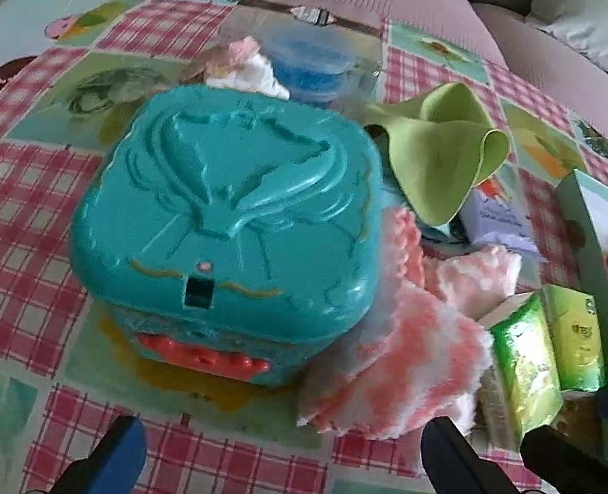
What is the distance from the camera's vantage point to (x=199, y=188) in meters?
0.091

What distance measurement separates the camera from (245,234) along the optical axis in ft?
0.298

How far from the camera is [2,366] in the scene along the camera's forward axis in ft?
0.427

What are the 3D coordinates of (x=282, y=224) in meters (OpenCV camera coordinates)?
(-0.005, -0.005, 0.093)

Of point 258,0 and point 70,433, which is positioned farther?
point 258,0

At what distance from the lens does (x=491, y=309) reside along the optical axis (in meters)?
0.165

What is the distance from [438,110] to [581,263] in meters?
0.151

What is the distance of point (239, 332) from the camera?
3.40 inches

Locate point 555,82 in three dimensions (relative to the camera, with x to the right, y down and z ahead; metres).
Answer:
(0.407, -0.289, 0.500)

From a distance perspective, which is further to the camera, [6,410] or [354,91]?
[354,91]

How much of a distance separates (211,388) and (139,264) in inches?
3.44

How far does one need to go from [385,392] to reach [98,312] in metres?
0.127

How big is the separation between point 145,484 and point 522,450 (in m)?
0.149

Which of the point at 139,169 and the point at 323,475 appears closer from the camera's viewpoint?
the point at 139,169

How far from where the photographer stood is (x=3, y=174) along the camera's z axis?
0.184 metres

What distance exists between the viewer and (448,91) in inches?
9.94

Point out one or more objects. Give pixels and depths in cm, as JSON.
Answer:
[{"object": "blue lid", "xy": [315, 61], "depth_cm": 21.9}, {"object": "teal plastic box", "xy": [226, 222], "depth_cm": 8.9}]

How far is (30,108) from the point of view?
21.7 cm
